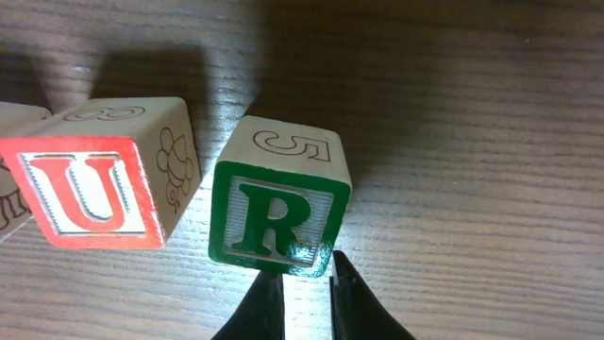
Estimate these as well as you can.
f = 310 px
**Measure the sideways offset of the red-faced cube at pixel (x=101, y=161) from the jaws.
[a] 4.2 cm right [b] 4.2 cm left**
b

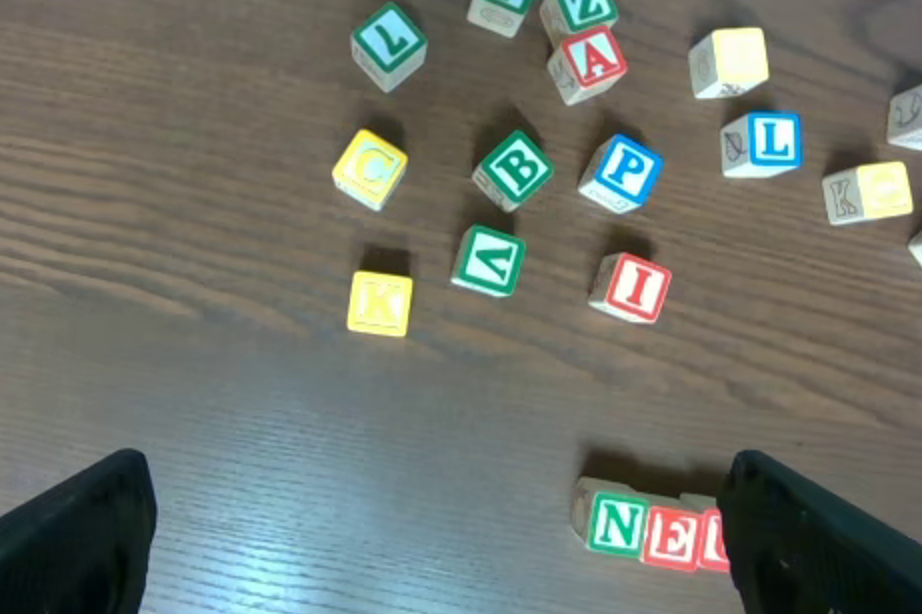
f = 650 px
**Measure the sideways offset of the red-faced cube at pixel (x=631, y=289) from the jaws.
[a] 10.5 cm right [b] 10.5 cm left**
a

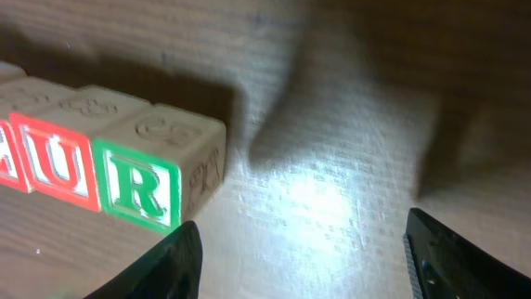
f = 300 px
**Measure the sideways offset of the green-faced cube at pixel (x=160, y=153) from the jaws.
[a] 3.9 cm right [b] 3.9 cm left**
b

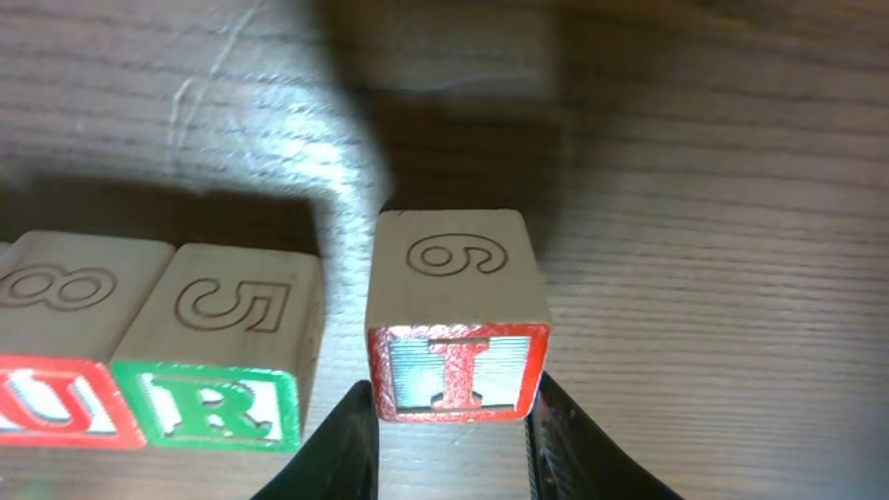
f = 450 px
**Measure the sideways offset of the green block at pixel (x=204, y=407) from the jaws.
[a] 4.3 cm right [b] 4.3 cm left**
b

